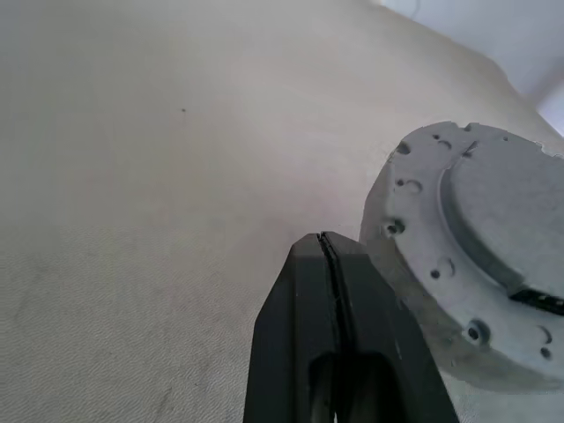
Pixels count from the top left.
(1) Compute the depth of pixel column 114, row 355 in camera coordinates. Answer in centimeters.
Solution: Roughly 12.3 cm from the viewpoint.
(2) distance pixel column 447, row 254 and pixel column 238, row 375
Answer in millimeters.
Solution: It comes to 91 mm.
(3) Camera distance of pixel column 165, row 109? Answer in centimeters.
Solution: Pixel column 165, row 109 sits about 21.1 cm away.
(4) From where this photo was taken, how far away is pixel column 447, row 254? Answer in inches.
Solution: Around 3.6 in.
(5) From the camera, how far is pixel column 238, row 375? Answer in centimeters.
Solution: Depth: 13.4 cm.
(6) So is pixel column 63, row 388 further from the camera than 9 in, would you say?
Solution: no
